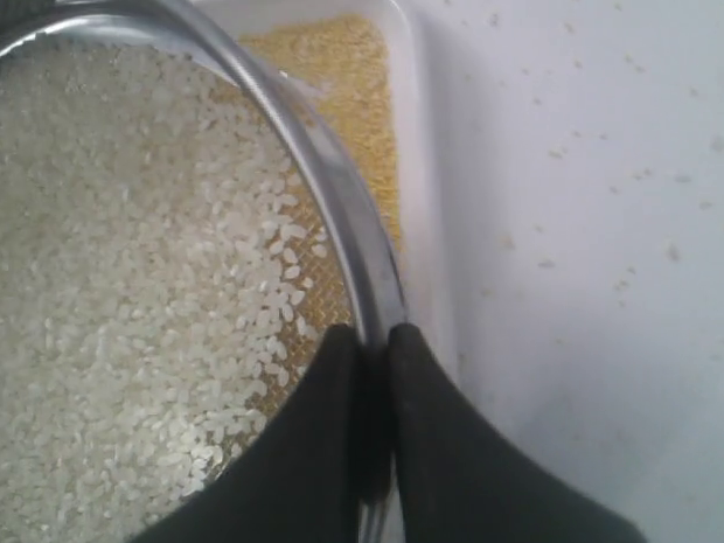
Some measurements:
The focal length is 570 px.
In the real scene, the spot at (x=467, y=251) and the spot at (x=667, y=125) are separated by seventy-three millimetres, point to point.
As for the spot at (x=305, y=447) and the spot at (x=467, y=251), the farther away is the spot at (x=467, y=251).
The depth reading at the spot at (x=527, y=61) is one hundred eighty-nine millimetres.
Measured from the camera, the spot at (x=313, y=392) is ninety-two millimetres away.
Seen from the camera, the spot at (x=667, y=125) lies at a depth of one hundred eighty millimetres.
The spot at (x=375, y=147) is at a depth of one hundred ninety-six millimetres.
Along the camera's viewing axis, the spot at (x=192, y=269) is one hundred fifty-one millimetres out.
